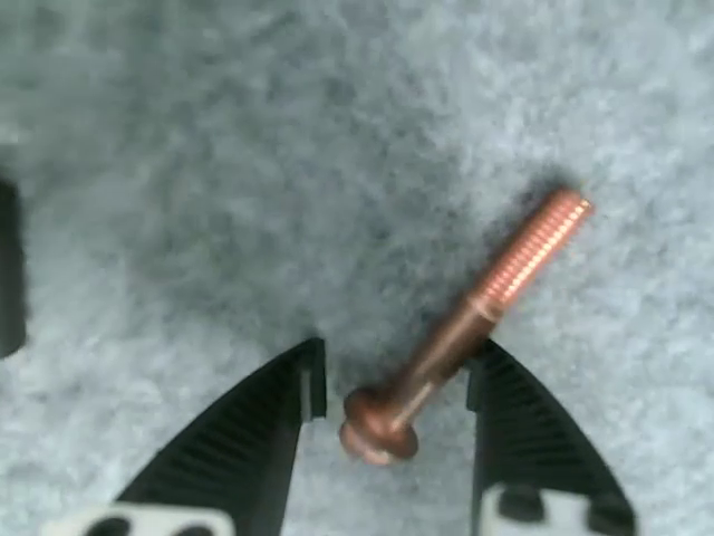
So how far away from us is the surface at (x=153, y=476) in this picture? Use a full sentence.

From the viewpoint of this photo, the surface at (x=153, y=476) is 8 centimetres away.

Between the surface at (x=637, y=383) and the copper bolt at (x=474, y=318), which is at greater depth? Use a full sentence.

Of the surface at (x=637, y=383) and the copper bolt at (x=474, y=318), the more remote from the camera is the surface at (x=637, y=383).

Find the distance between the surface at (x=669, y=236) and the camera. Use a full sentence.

The surface at (x=669, y=236) has a depth from the camera of 11 centimetres.

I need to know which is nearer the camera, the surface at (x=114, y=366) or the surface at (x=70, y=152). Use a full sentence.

Of the surface at (x=114, y=366) and the surface at (x=70, y=152), nearest the camera position is the surface at (x=70, y=152).

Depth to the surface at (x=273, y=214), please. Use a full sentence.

The depth of the surface at (x=273, y=214) is 10 centimetres.

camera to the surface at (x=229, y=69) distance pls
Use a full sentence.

The z-distance from the camera to the surface at (x=229, y=69) is 9 centimetres.

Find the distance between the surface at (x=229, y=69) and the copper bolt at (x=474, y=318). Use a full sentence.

The distance from the surface at (x=229, y=69) to the copper bolt at (x=474, y=318) is 7 centimetres.

